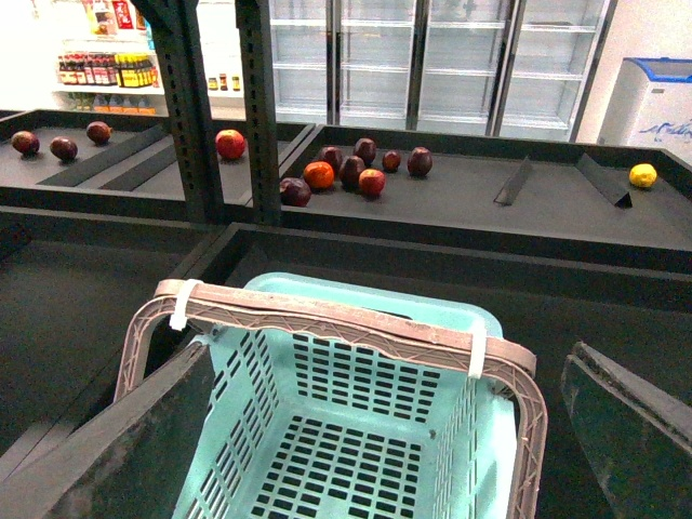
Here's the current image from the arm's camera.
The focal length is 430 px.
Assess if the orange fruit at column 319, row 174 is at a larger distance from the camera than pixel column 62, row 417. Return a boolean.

True

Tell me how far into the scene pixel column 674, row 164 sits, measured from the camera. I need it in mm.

1321 millimetres.

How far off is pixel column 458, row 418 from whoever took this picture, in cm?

47.5 centimetres.

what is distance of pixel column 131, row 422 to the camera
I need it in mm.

70 millimetres.

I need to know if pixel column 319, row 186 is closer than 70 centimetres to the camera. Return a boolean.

False

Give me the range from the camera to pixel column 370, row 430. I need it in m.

0.561 metres.

